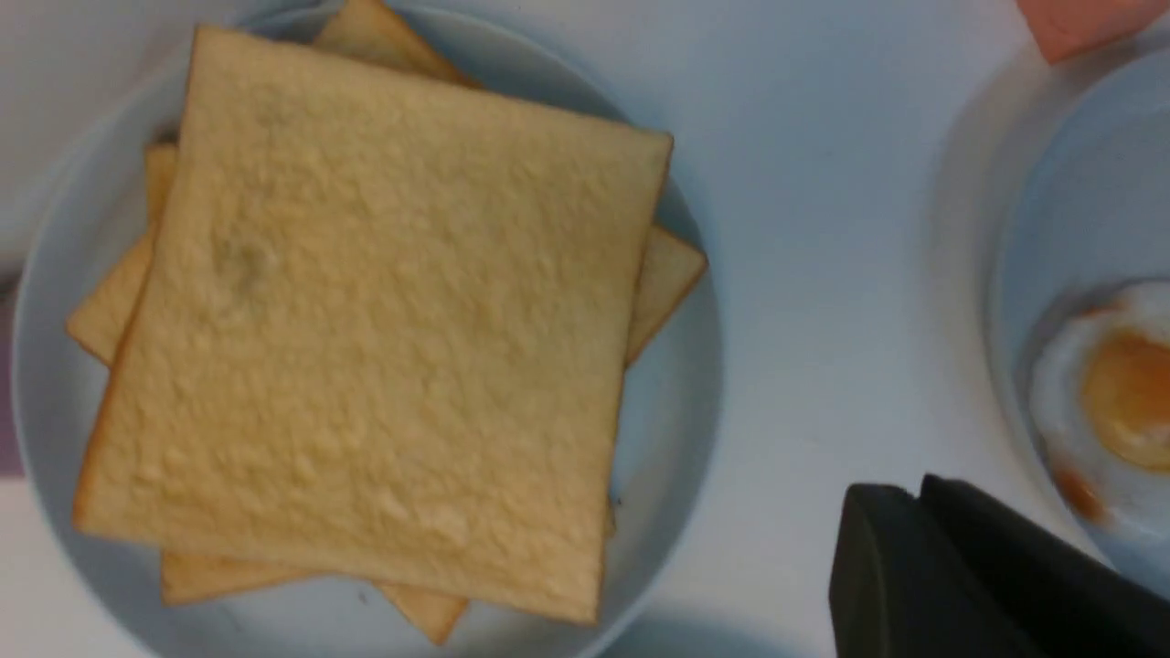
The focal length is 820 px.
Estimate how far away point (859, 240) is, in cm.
25.9
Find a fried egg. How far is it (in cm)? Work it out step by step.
Pixel: (1099, 394)
Endpoints: (1099, 304), (1099, 525)
Size in the image = 525 - 304 = 221 px
True size ~ 6.5 cm
Depth = focal length * true size / size in the image = 820 * 6.5 / 221 = 24.1 cm
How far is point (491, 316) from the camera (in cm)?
19.7
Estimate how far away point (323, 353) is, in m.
0.190
